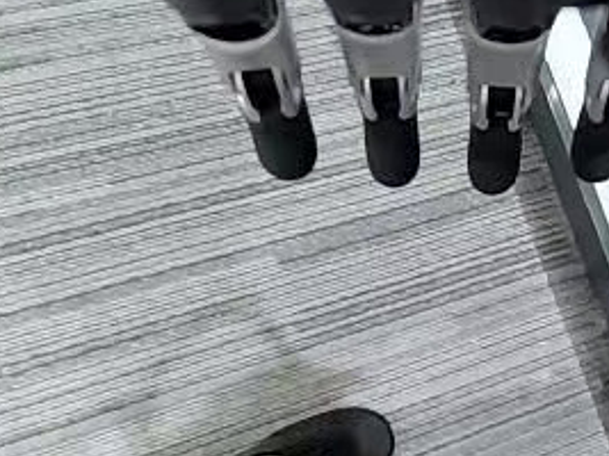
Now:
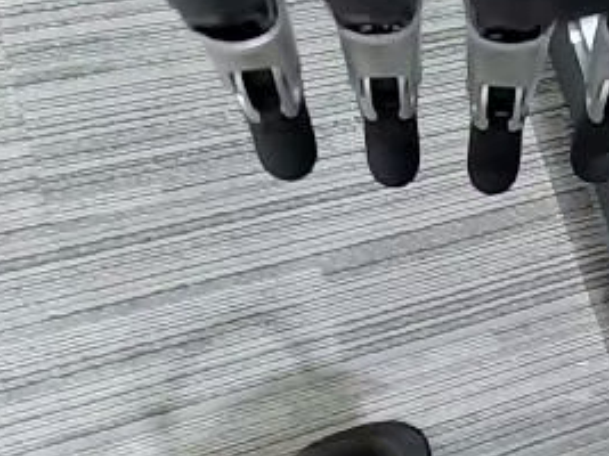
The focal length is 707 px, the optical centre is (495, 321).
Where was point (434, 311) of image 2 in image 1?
[394, 296]
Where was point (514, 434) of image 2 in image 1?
[477, 416]
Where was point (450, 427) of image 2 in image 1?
[413, 411]
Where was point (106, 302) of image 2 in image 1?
[55, 297]
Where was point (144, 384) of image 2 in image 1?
[99, 379]
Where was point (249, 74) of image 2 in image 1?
on the gripper
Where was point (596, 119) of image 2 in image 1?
on the gripper
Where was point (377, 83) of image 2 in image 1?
on the gripper
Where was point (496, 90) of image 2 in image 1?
on the gripper
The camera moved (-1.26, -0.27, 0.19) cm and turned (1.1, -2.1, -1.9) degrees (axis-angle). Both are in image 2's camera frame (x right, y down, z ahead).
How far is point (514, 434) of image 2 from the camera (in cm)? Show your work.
In image 1: (477, 416)
Lens distortion: small
With the camera's turn undone = (477, 416) rotated by (-1.1, 2.1, 1.9) degrees = (500, 430)
Parallax in x = 500 - 514 = -14 px
Pixels from centre = 500 - 495 = 5 px
Depth = (focal length * move right - pixels from centre * move ahead) / parallax = (707 * (-1.26) - 5 * 0.19) / (-14) = (-890.82 - 0.95) / (-14) = -891.77 / (-14) = 63.7 cm
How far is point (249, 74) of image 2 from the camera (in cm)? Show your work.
In image 1: it moves with the camera, so can't triangulate
Estimated depth ≈ 15.8 cm
